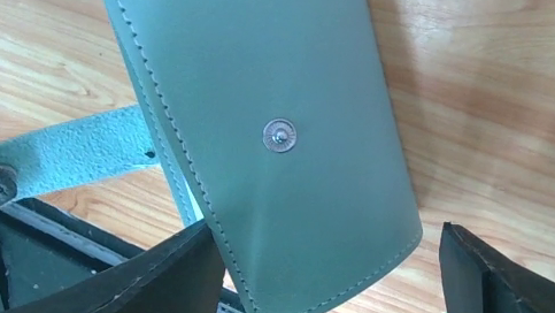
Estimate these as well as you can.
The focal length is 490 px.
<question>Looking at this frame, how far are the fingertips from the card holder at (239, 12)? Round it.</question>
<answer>Looks like 7 cm.</answer>
